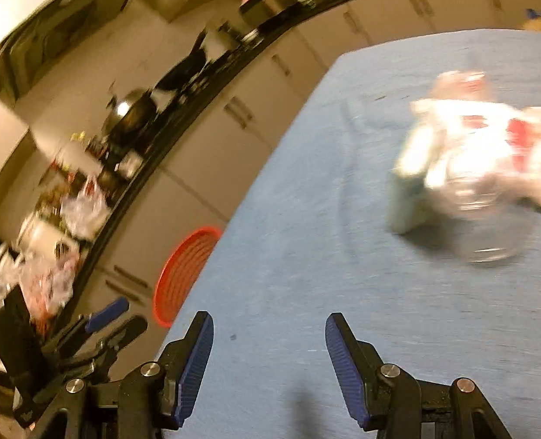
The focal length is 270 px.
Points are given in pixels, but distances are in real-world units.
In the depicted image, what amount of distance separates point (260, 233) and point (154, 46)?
1.607 meters

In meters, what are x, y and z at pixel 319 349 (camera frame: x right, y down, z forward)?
(0.034, 0.088, 0.164)

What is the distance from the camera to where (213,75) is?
1139 millimetres

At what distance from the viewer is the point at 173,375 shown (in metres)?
0.067

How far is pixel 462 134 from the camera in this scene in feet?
0.439

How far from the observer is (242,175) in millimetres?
1076

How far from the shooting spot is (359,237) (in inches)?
7.98

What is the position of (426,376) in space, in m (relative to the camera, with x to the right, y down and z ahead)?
(0.089, 0.085, 0.111)

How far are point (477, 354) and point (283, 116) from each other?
49.65 inches

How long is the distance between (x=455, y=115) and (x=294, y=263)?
18.1cm

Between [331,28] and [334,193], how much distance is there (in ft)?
4.634

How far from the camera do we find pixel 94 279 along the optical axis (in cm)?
68.8

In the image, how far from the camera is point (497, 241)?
127 mm

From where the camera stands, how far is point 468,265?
134 millimetres

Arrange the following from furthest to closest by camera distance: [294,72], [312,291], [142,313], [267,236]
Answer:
[294,72]
[142,313]
[267,236]
[312,291]

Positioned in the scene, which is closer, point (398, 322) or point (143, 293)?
point (398, 322)

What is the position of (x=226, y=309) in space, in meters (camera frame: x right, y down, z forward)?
(-0.043, 0.086, 0.244)

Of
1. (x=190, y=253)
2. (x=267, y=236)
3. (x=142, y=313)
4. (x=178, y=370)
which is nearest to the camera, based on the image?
(x=178, y=370)

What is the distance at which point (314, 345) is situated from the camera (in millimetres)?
168

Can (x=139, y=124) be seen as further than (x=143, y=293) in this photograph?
Yes

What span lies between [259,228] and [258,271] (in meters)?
0.055

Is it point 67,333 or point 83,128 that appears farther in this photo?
point 83,128

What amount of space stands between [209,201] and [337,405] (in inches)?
35.65
